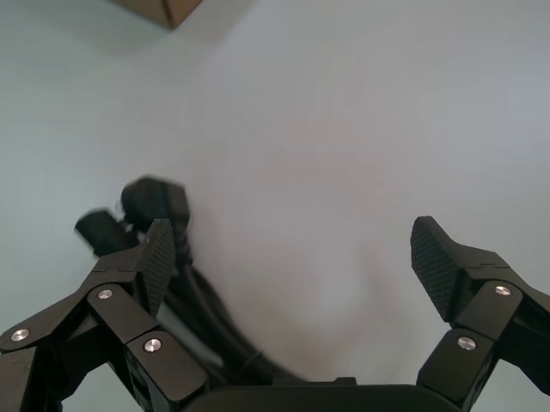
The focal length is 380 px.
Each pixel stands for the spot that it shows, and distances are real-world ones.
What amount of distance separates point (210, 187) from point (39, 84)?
0.562 feet

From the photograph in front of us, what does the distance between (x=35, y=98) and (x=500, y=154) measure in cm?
35.6

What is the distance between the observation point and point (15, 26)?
323mm

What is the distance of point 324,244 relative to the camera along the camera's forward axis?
25.0 centimetres

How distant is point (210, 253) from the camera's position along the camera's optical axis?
0.250 metres

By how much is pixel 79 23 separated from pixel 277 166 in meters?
0.223

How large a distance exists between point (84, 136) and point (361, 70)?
0.220 metres

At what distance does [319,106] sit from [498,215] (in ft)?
0.482

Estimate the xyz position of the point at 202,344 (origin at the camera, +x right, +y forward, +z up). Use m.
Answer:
(-0.044, 0.222, -0.083)

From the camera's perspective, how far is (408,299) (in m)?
0.236

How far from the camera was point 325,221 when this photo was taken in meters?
0.255

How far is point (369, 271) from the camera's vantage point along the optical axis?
0.242 metres

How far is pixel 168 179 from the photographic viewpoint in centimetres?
26.5

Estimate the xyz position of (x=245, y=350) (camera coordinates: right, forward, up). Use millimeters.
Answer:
(-17, 216, -84)

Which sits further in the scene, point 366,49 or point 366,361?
point 366,49

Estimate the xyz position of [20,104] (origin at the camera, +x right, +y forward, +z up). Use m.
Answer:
(-0.201, 0.290, 0.081)

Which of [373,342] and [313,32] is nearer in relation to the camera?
[373,342]

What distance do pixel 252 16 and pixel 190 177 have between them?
0.513 ft

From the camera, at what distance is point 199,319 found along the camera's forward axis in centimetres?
22.3

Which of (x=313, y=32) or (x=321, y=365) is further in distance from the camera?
(x=313, y=32)

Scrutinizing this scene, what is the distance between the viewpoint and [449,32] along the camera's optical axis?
12.24 inches
